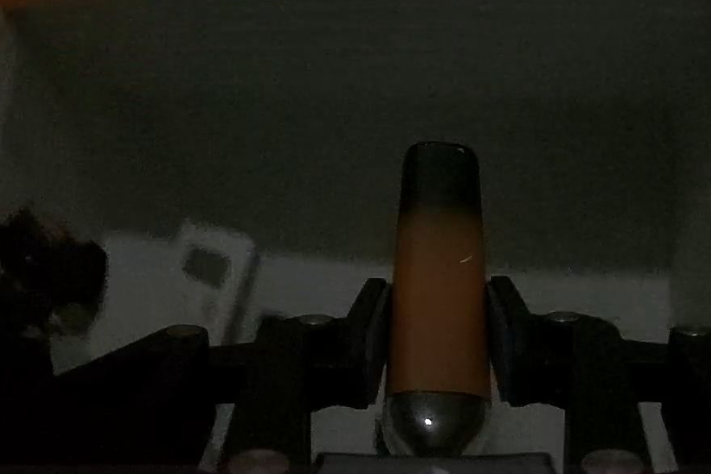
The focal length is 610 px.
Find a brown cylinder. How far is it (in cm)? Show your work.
Pixel: (437, 300)
Endpoints: (394, 267), (483, 272)
Size in the image = √((483 − 394)² + (272 − 267)²) = 89 px
Physical size ≈ 1.9 cm
Depth = focal length × physical size ÷ size in the image = 610 × 1.9 ÷ 89 = 13.0 cm
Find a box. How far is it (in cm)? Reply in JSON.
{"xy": [92, 104], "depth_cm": 32.9}
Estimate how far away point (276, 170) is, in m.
0.345
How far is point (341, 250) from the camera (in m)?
0.327
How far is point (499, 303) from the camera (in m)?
0.117
